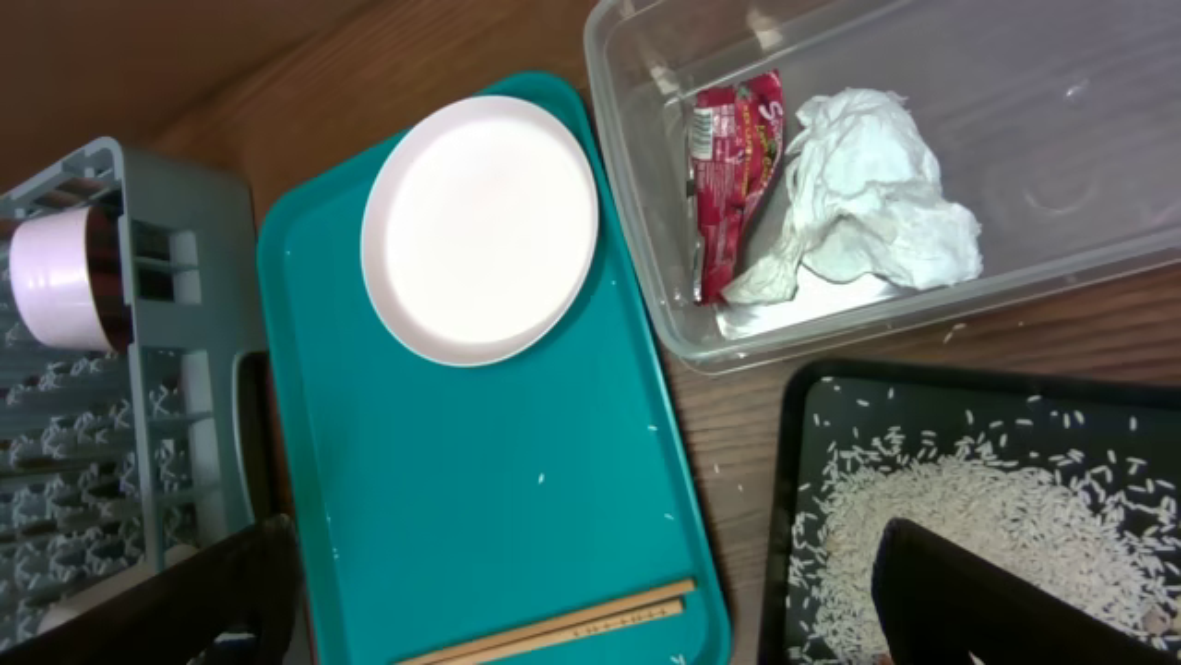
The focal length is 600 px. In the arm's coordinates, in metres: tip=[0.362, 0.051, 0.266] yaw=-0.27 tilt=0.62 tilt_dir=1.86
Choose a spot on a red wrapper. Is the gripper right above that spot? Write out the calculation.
Red wrapper: pixel (735, 128)
Spot straight below the gripper: (754, 427)
Offset right in the image ~ -0.006 m
Offset up in the image ~ 0.175 m
Image right, in the arm's axes = (cos(yaw), sin(yaw)) = (cos(-0.27), sin(-0.27)) = (0.964, -0.267)
Image up, in the arm's axes = (-sin(yaw), cos(yaw)) = (0.267, 0.964)
Move = offset right * image right + offset up * image up = -0.006 * (0.964, -0.267) + 0.175 * (0.267, 0.964) = (0.041, 0.170) m
Target = tip + move = (0.362, 0.051) + (0.041, 0.170) = (0.403, 0.221) m
Distance to move = sqrt(0.041**2 + 0.170**2) = 0.175 m
Lined up (within 0.02 m)? 0.175 >= 0.02, so no
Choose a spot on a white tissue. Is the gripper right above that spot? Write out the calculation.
White tissue: pixel (871, 222)
Spot straight below the gripper: (754, 427)
Offset right in the image ~ 0.064 m
Offset up in the image ~ 0.108 m
Image right, in the arm's axes = (cos(yaw), sin(yaw)) = (cos(-0.27), sin(-0.27)) = (0.964, -0.267)
Image up, in the arm's axes = (-sin(yaw), cos(yaw)) = (0.267, 0.964)
Move = offset right * image right + offset up * image up = 0.064 * (0.964, -0.267) + 0.108 * (0.267, 0.964) = (0.091, 0.087) m
Target = tip + move = (0.362, 0.051) + (0.091, 0.087) = (0.453, 0.138) m
Distance to move = sqrt(0.091**2 + 0.087**2) = 0.126 m
Lined up (within 0.02 m)? 0.126 >= 0.02, so no
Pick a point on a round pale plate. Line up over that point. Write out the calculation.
Round pale plate: pixel (482, 209)
Spot straight below the gripper: (754, 427)
Offset right in the image ~ -0.183 m
Offset up in the image ~ 0.148 m
Image right, in the arm's axes = (cos(yaw), sin(yaw)) = (cos(-0.27), sin(-0.27)) = (0.964, -0.267)
Image up, in the arm's axes = (-sin(yaw), cos(yaw)) = (0.267, 0.964)
Move = offset right * image right + offset up * image up = -0.183 * (0.964, -0.267) + 0.148 * (0.267, 0.964) = (-0.137, 0.192) m
Target = tip + move = (0.362, 0.051) + (-0.137, 0.192) = (0.225, 0.243) m
Distance to move = sqrt((-0.137)**2 + 0.192**2) = 0.236 m
Already lined up (within 0.02 m)? 0.236 >= 0.02, so no
